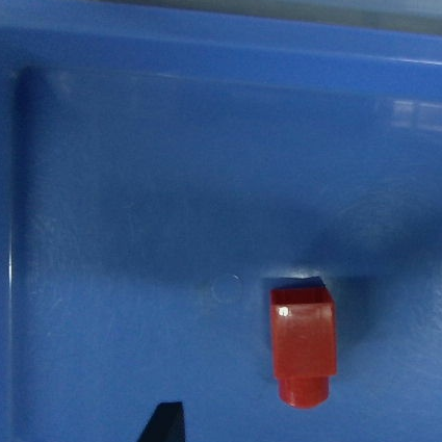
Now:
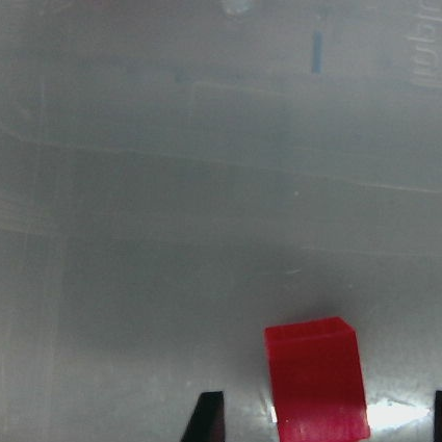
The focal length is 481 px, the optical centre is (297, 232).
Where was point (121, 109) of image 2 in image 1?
out of view
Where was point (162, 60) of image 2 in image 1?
out of view
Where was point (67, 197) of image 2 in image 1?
out of view
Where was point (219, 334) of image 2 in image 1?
out of view
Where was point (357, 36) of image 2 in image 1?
out of view
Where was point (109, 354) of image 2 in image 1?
out of view
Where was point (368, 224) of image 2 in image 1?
out of view
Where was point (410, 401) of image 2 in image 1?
out of view
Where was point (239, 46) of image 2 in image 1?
out of view
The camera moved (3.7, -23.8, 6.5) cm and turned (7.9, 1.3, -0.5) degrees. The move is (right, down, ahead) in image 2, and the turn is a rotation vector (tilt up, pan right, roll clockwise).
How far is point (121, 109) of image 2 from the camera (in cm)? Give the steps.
In image 1: out of view, so can't triangulate
Estimated depth: about 19.1 cm
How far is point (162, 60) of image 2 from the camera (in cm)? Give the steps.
In image 1: out of view, so can't triangulate
Estimated depth: about 19.4 cm
